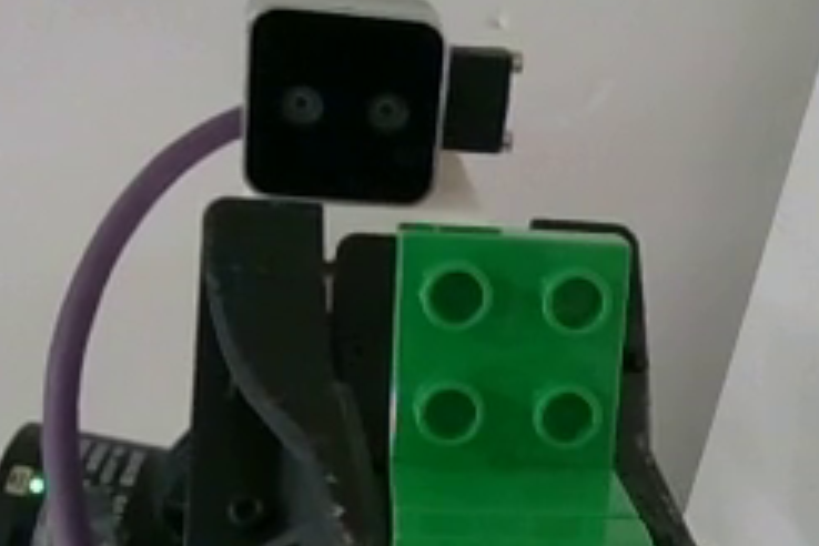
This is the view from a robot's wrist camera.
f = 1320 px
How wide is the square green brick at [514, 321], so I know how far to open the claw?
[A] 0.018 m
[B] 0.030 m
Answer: B
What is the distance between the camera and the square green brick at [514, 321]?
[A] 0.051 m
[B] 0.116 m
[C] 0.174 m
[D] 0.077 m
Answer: C
